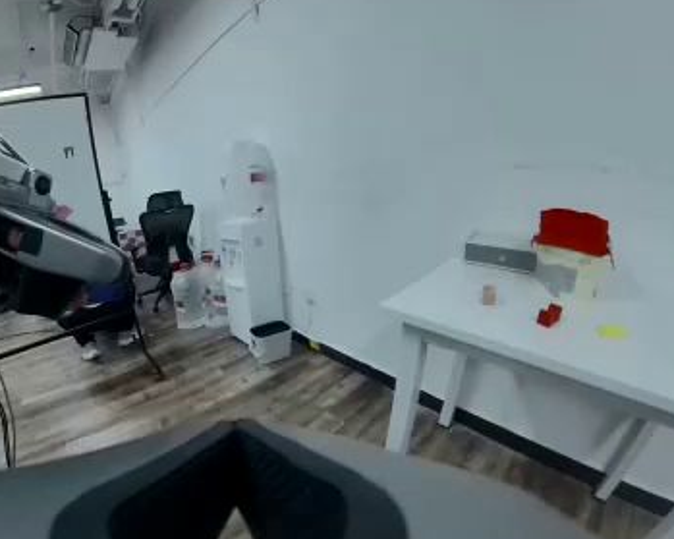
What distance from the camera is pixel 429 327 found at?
2.024 ft

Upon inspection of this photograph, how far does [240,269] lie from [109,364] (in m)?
1.073

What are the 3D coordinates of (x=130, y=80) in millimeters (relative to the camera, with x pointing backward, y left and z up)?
(-2684, 2381, 2479)

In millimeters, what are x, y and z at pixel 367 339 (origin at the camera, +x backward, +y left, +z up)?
(-1492, -161, -344)

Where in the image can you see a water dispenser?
[250,252]

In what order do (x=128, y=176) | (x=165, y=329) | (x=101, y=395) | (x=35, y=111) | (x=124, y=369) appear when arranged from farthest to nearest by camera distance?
(x=128, y=176) → (x=165, y=329) → (x=124, y=369) → (x=101, y=395) → (x=35, y=111)

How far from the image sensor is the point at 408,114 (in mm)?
1096

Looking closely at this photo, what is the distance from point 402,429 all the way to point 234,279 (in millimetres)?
1248

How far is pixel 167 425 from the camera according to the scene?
106.7 centimetres

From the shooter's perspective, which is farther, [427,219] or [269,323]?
[269,323]

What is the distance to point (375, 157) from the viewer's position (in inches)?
48.50

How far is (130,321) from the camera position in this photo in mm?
1640

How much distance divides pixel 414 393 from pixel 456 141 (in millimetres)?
829

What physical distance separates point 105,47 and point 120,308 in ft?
8.608

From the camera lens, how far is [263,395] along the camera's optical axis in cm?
135.5

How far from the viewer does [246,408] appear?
49.36 inches

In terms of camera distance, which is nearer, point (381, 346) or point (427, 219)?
point (427, 219)

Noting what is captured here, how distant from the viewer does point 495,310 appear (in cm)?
65.2
